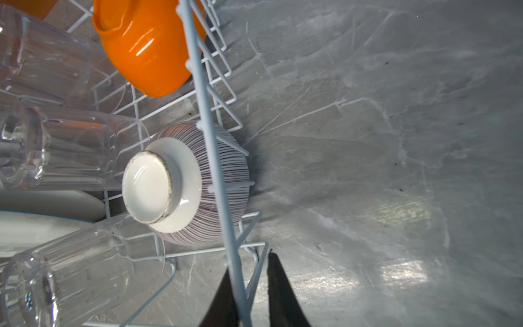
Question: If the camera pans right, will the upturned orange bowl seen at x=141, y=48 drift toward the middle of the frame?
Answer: no

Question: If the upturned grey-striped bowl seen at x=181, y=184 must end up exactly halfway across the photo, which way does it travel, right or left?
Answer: right

